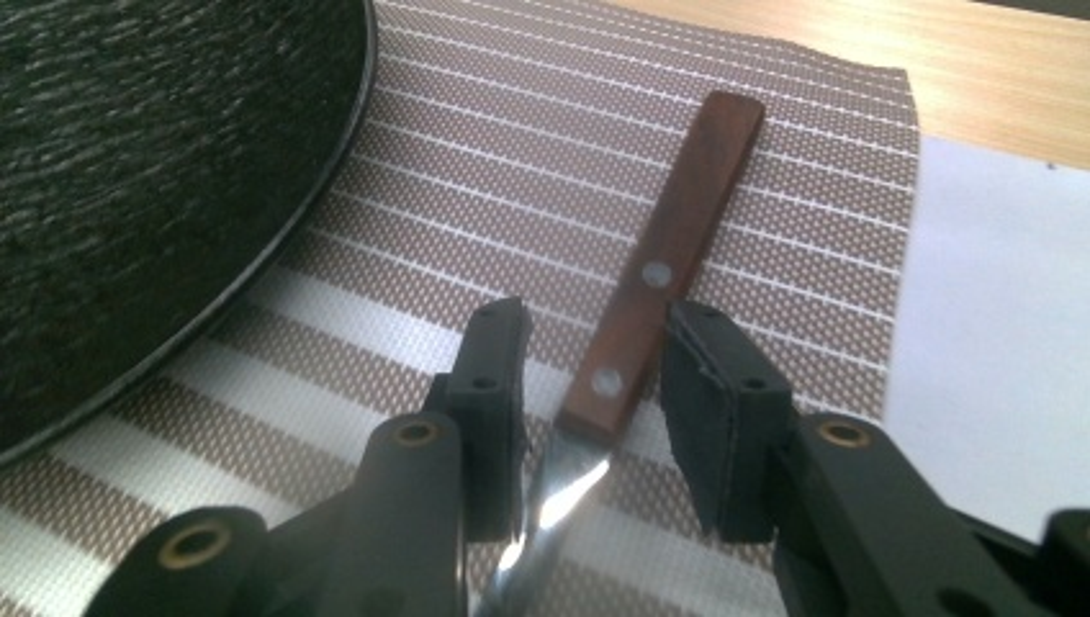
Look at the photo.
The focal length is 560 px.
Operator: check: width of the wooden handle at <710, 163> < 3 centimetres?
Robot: yes
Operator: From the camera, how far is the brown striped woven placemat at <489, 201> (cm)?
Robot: 14.0 centimetres
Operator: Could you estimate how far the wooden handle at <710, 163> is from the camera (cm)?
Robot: 13.1 centimetres
